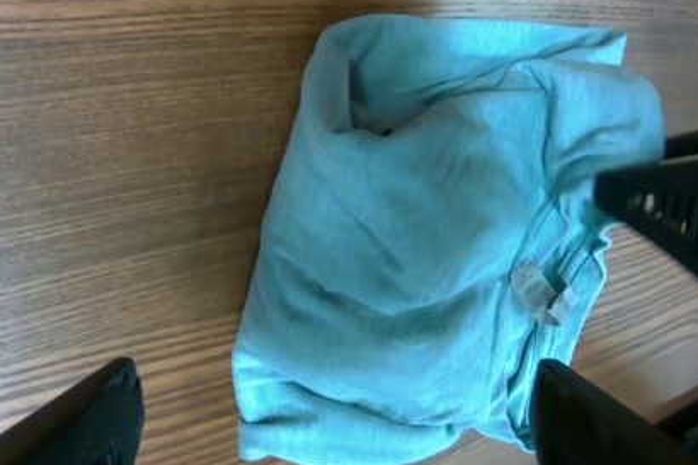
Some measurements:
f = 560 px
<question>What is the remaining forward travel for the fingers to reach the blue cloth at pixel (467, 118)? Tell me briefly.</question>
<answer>Looks like 0.153 m.</answer>
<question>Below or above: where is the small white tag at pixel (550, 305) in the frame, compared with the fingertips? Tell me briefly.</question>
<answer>In the frame, the small white tag at pixel (550, 305) is above the fingertips.</answer>
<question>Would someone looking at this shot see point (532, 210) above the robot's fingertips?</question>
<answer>Yes.</answer>
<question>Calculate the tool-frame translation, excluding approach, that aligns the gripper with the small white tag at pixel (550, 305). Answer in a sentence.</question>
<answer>Move the gripper 0.102 m to the right and 0.095 m down.</answer>
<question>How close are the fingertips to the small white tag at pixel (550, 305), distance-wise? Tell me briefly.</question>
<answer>roughly 0.201 m</answer>
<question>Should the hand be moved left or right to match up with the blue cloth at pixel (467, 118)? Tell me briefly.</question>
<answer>From what I can see, right.</answer>
